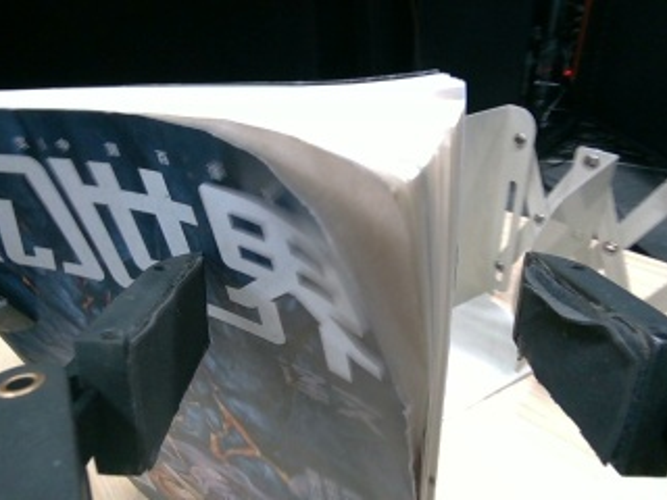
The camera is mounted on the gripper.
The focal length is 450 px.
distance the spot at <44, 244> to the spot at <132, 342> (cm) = 10.4
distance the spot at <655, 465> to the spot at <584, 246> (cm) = 27.5
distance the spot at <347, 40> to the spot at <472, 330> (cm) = 143.5
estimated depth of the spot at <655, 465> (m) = 0.068
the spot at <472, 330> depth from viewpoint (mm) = 376
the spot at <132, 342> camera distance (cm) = 6.1
